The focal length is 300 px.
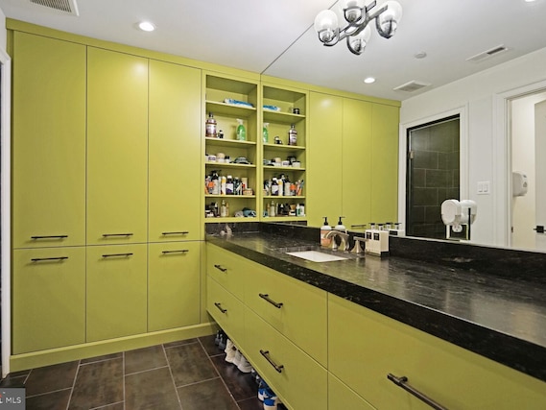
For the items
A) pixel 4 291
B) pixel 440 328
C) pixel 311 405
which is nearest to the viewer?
pixel 440 328

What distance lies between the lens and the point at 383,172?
5.72 feet

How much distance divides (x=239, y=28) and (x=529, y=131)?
182 centimetres

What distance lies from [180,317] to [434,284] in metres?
2.10

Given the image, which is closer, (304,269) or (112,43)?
(304,269)

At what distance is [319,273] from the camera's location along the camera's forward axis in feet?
3.65

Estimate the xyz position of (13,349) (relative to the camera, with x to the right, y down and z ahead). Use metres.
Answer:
(-1.77, 0.98, 1.99)

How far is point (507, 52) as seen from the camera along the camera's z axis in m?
1.11

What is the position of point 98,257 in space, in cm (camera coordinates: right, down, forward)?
(-132, 40, 222)

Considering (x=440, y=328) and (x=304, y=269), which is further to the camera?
(x=304, y=269)

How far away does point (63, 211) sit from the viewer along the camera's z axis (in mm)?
2118

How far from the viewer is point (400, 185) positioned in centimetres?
163

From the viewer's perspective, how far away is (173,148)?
2459mm

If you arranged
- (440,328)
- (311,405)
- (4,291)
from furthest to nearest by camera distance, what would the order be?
1. (4,291)
2. (311,405)
3. (440,328)

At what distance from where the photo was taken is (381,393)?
846mm

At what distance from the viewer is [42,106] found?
206cm

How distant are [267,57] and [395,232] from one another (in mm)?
1796

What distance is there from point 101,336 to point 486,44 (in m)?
2.87

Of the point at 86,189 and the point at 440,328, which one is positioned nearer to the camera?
the point at 440,328

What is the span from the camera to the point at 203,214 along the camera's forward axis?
2.59 meters

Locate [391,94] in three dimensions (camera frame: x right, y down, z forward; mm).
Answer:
(641, -600, 1642)

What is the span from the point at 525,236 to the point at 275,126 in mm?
2082

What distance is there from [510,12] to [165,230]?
7.82 feet
